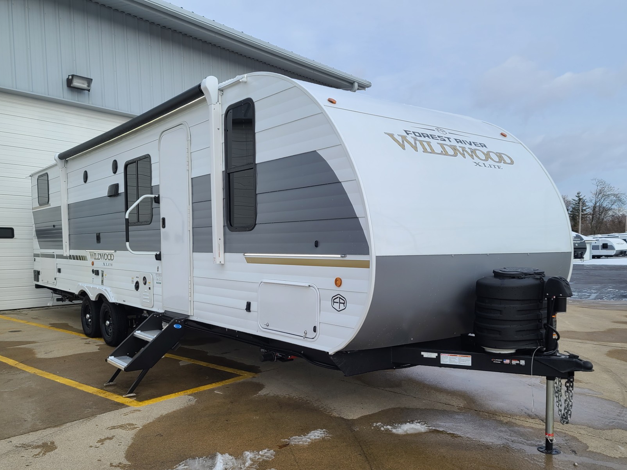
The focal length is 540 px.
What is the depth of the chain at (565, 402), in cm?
359.4
